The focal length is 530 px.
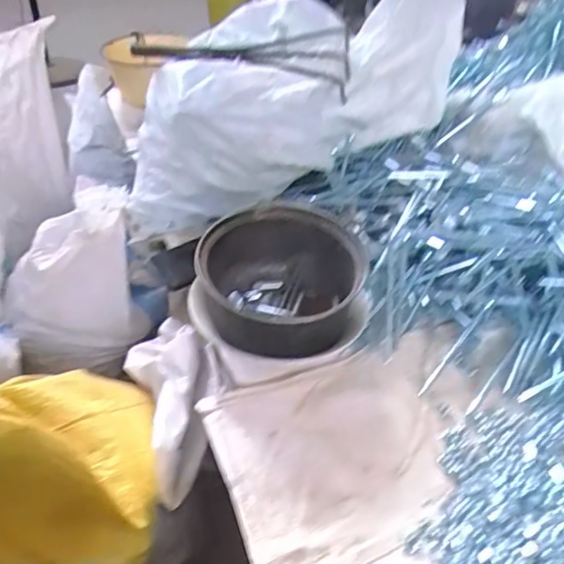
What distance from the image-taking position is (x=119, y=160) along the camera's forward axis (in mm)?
1120

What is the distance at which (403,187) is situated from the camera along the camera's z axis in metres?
0.70

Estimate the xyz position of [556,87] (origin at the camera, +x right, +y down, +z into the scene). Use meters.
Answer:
(0.385, -0.272, 0.740)

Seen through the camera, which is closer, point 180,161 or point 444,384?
point 444,384

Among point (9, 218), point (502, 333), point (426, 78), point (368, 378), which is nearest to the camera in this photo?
point (368, 378)

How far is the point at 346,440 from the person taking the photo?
0.50 metres

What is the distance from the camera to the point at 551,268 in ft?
2.00

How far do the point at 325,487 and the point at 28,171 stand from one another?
104.6 cm

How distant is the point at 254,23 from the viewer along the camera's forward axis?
0.75 meters

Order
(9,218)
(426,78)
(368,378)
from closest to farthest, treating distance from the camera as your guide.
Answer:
(368,378) → (426,78) → (9,218)

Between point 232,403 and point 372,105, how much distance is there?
470mm

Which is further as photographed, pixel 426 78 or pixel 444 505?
pixel 426 78

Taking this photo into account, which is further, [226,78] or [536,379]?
[226,78]

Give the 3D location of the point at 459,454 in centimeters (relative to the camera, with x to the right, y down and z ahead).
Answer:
(16.7, 16.3, 49.9)

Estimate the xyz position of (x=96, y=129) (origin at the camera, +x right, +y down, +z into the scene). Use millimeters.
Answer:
(-416, -342, 1187)

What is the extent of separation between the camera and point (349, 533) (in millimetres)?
431

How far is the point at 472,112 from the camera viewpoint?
83.4cm

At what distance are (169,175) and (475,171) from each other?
40.0 centimetres

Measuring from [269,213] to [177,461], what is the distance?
284 millimetres

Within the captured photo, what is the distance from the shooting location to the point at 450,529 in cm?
43.8

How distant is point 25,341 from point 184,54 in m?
0.48

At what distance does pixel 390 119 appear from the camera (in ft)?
2.53

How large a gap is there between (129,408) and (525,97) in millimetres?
702
